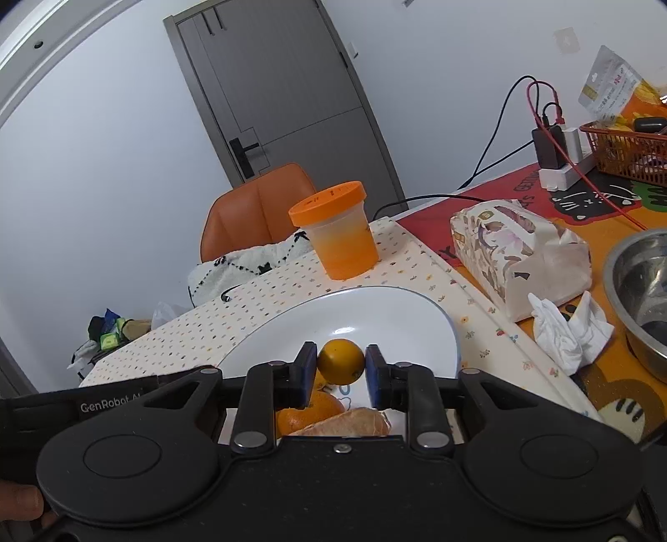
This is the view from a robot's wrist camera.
Question: what is distance of the spot at [420, 112] to the camera
Report lengths in centimetres. A rough figure will do. Format: JSON
Answer: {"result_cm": 111}

Question: Judge whether the spot at [492, 173] lies more than 200 cm away from the camera. Format: JSON
Answer: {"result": false}

Question: How far back from the lens is the spot at [306, 370]? Report lengths in centimetres. A rough figure will do. Format: JSON
Answer: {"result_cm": 11}

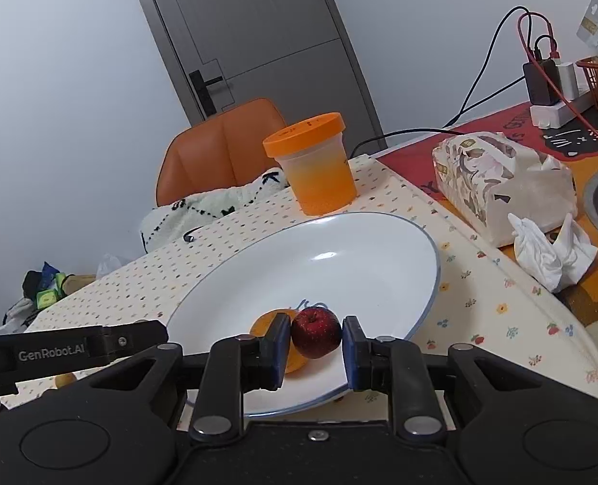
Question: what is distance of the spot at [223, 208] to the camera
Report lengths in centimetres. A rough figure will do. Format: JSON
Answer: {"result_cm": 90}

Question: Judge whether the spot at [373, 302] lies more than 9.6 cm away from the camera. Format: JSON
Answer: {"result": true}

Question: How far back from the lens is the spot at [521, 202]? Report lengths in centimetres. A rough figure will do. Format: JSON
Answer: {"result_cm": 22}

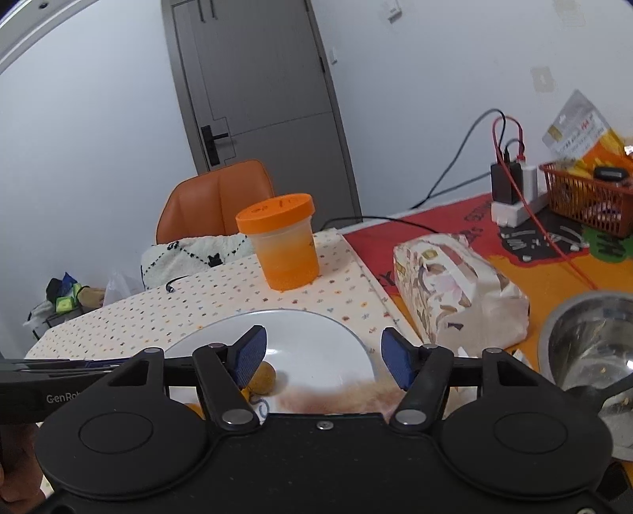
Question: what is distance of the spot at [531, 99] to the camera
Report lengths in centimetres. A rough figure will do. Format: JSON
Answer: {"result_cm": 45}

Question: Judge whether the spot at [295, 32] lies more than 80 cm away from the camera. Format: JSON
Answer: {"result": true}

Question: How far back from the lens is the spot at [364, 391]? Report lengths in centimetres. A rough figure will do. Format: JSON
Answer: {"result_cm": 17}

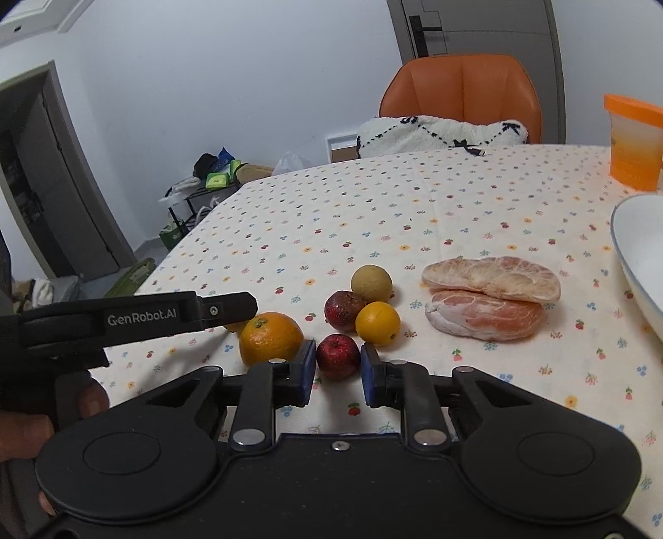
Question: what is distance of the spot at [358, 424] to the camera
Report lengths in centimetres. A rough figure will do. Format: JSON
Answer: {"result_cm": 14}

Question: Judge whether the spot at [277, 276] lies more than 60 cm away from the camera. Format: JSON
Answer: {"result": false}

Question: How far back from the lens is the spot at [489, 156]? Report lengths in centimetres. A rough figure will do. Format: JSON
Answer: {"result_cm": 37}

